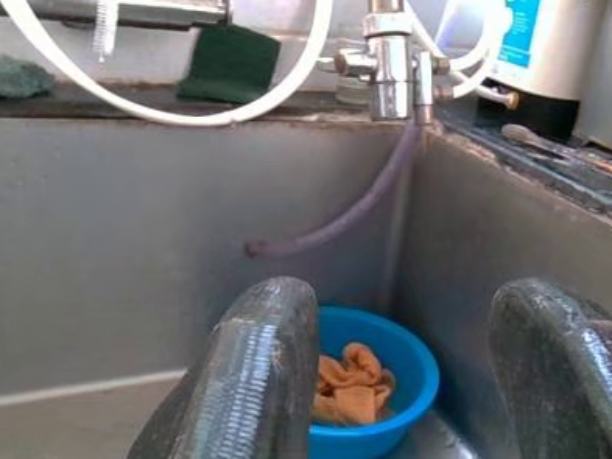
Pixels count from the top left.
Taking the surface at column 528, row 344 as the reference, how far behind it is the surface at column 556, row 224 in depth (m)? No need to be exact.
0.29m.
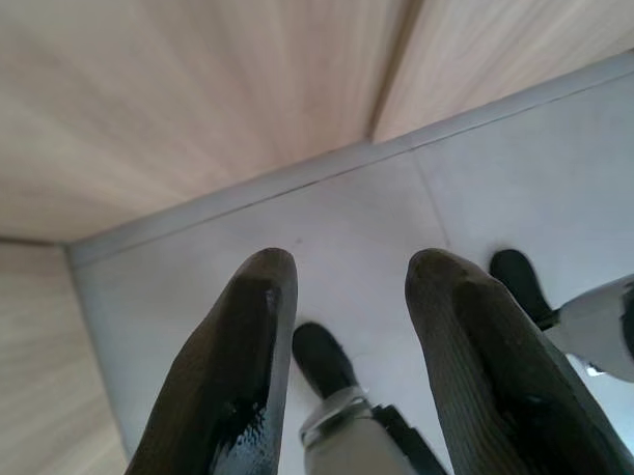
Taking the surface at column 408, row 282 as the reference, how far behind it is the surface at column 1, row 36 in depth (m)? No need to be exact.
0.09m.
